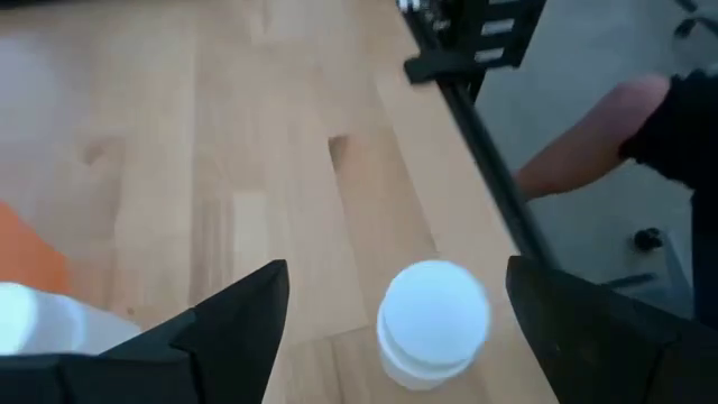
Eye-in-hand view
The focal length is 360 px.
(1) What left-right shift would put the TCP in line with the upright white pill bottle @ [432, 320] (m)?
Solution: 0.013 metres right
